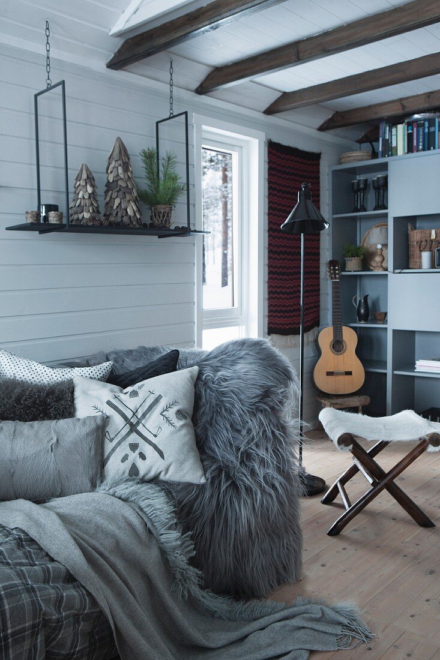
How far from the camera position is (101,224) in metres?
2.82

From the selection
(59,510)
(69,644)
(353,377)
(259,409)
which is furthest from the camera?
(353,377)

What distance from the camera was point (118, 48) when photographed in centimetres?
294

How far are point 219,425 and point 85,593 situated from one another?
84cm

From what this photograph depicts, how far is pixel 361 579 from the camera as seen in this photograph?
2264 millimetres

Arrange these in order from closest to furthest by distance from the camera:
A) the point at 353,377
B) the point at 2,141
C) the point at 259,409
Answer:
1. the point at 259,409
2. the point at 2,141
3. the point at 353,377

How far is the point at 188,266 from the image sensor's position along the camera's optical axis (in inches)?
139

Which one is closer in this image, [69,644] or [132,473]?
[69,644]

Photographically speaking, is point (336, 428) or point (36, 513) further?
point (336, 428)

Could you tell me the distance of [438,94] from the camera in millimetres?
3941

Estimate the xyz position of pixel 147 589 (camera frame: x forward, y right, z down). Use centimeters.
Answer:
(175, -22, 78)

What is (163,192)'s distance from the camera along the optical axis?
10.0 feet

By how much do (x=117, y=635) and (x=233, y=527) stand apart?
583mm

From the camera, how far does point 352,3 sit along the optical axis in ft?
8.80

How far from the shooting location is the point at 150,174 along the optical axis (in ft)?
10.2

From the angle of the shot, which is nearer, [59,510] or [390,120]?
[59,510]

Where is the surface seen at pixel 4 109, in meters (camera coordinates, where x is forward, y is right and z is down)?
(2.61, -0.96, -0.98)

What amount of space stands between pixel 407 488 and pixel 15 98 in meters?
2.79

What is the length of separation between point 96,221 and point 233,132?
55.6 inches

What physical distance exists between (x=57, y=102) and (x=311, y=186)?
2208mm

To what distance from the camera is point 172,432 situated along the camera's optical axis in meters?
2.09

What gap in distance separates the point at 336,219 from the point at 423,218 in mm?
662

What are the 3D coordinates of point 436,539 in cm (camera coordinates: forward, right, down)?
(261, 96, 93)
